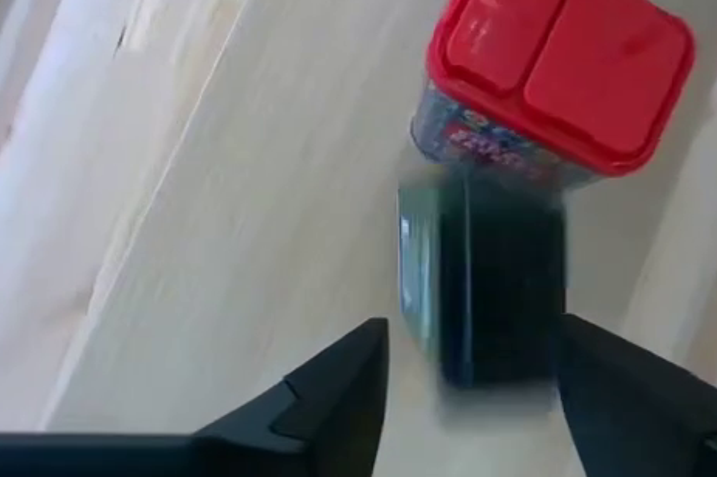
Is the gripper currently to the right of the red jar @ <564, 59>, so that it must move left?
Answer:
no
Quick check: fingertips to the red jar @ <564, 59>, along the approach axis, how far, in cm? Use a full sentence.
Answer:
For the fingertips to be even with the red jar @ <564, 59>, the arm must advance 4.1 cm.
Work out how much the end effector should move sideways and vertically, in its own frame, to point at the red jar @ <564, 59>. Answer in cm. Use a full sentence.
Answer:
Aligning the claw with the red jar @ <564, 59> in the gripper's own frame takes 2.5 cm right and 5.7 cm up.
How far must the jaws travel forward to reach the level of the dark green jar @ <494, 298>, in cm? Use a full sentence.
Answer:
Moving straight along its axis, the tool tip reaches the level of the dark green jar @ <494, 298> after 1.0 cm.
